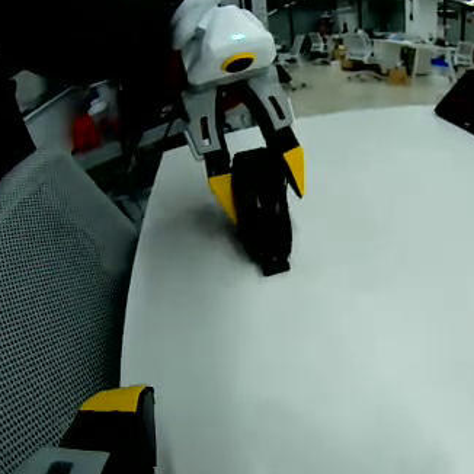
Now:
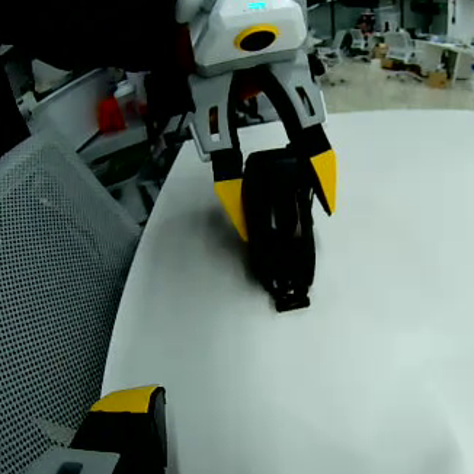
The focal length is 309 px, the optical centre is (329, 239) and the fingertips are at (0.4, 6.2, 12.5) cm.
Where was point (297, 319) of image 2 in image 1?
[280, 283]
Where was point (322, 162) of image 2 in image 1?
[292, 156]
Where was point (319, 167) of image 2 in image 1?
[290, 161]
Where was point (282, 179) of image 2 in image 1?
[262, 171]
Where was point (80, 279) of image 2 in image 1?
[86, 276]
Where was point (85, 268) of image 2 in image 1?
[88, 265]
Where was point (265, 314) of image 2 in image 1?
[253, 282]
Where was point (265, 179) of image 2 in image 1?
[248, 172]
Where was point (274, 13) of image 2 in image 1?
[252, 43]
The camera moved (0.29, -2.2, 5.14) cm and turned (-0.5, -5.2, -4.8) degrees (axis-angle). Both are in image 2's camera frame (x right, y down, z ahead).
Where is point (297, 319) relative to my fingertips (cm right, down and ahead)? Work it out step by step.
In image 1: (280, 283)
Lens distortion: small
Corrected for the turn = (280, 283) rotated by (0.5, 5.2, 4.8) degrees = (305, 277)
Shift in y = 277 − 319 = -42 px
Pixels from centre = 277 − 239 = 38 px
Depth = (focal length × move down − pixels from centre × move ahead) / shift = (309 × (-2.2) − 38 × 5.14) / (-42) = (-679.8 − 195.32) / (-42) = -875.12 / (-42) = 20.8 cm
Right of the camera = (x − centre x) × depth / focal length = (297 − 329) × 20.8 / 309 = -2.2 cm
Down from the camera = (y − centre y) × depth / focal length = (319 − 239) × 20.8 / 309 = 5.4 cm
Offset = (right, down, depth) − fingertips = (-2.2, 5.4, 20.8) − (0.4, 6.2, 12.5) = (-2.6, -0.8, 8.3) cm
If I closed now, would that point be between the fingertips? no
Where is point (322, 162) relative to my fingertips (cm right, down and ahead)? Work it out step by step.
In image 1: (292, 156)
Lens distortion: small
Corrected for the turn = (292, 156) rotated by (0.5, 5.2, 4.8) degrees = (327, 152)
Shift in y = 152 − 162 = -10 px
Pixels from centre = 152 − 239 = -87 px
Depth = (focal length × move down − pixels from centre × move ahead) / shift = (309 × (-2.2) − (-87) × 5.14) / (-10) = (-679.8 − (-447.18)) / (-10) = -232.62 / (-10) = 23.3 cm
Right of the camera ≈ -0.6 cm
Down from the camera ≈ -6.0 cm
Offset = (right, down, depth) − fingertips = (-0.6, -6.0, 23.3) − (0.4, 6.2, 12.5) = (-1.0, -12.2, 10.8) cm
If I closed now, would that point be between the fingertips? no
